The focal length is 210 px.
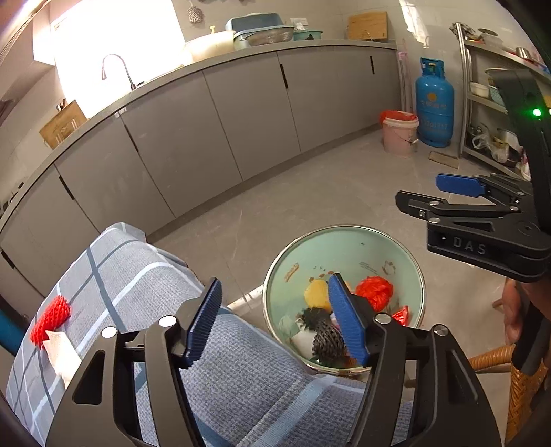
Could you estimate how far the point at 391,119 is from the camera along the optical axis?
39.32 inches

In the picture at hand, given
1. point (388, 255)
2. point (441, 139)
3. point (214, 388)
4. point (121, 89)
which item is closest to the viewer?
point (214, 388)

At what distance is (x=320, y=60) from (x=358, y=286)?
1268mm

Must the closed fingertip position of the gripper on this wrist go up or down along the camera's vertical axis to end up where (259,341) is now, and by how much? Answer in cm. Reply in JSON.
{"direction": "down", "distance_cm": 5.4}

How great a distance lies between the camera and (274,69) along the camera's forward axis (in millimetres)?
892

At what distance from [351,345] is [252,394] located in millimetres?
76

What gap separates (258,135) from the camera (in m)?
1.06

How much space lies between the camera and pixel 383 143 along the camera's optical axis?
1235mm

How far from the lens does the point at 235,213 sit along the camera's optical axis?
1.10 meters

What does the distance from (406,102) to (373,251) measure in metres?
1.81

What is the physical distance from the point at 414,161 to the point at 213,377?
143.4 cm

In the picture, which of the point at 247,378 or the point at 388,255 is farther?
the point at 388,255

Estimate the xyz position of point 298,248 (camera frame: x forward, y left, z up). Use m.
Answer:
(0.317, -0.038, -0.034)

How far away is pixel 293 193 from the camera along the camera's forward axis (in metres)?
1.11

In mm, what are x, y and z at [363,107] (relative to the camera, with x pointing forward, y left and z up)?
(1292, -670, 873)

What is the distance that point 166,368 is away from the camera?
4.7cm

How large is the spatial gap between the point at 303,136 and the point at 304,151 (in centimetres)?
9.6

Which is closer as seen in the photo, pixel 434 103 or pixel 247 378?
pixel 247 378

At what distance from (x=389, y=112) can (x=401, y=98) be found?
0.65 meters

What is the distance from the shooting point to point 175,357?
0.186 feet

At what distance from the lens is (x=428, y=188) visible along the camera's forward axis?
0.88m

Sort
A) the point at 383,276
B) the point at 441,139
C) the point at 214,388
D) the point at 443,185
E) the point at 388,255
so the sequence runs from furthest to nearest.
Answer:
the point at 441,139, the point at 383,276, the point at 388,255, the point at 443,185, the point at 214,388

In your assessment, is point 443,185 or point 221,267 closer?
point 443,185

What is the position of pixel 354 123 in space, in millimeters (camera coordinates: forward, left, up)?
(1334, -592, 739)

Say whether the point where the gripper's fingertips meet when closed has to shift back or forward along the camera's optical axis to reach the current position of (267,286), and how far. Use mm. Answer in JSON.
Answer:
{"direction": "forward", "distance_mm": 140}

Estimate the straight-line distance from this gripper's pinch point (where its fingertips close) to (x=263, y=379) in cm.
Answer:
6.6

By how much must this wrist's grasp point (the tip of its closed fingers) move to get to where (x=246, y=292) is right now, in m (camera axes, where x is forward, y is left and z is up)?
(0.612, 0.095, -0.206)
